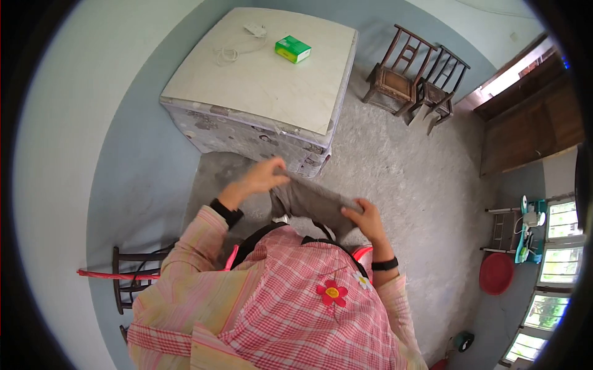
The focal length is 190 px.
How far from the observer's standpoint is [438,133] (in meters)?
1.546

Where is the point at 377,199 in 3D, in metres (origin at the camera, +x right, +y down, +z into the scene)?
(0.613, 0.102, 1.419)

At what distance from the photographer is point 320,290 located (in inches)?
8.53

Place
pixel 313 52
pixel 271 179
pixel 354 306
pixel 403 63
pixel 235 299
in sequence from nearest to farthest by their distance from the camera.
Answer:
pixel 235 299
pixel 354 306
pixel 271 179
pixel 313 52
pixel 403 63

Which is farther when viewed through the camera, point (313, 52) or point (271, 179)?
point (313, 52)

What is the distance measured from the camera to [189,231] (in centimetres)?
33.8

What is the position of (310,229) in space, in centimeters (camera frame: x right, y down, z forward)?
(6.8, 30.2, 132.3)

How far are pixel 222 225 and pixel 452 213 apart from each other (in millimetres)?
2001

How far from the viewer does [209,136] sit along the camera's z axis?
101.3 cm

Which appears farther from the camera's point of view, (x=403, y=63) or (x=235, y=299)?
(x=403, y=63)

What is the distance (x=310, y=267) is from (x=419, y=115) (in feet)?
5.641

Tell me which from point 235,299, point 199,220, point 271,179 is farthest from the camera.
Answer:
point 271,179

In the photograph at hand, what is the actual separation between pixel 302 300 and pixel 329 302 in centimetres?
3.5

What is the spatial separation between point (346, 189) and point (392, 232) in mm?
539

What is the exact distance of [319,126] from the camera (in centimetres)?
69.1

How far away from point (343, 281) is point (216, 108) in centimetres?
73.5

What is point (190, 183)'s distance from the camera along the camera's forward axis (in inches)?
46.21

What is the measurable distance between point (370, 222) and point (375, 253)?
78mm

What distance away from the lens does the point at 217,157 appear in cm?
127.9

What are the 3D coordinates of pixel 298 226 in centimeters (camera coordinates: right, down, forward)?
(-1.1, 27.7, 131.4)

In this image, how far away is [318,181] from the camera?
1.392 m

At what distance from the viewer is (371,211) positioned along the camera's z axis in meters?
0.442

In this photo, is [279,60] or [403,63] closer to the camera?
[279,60]
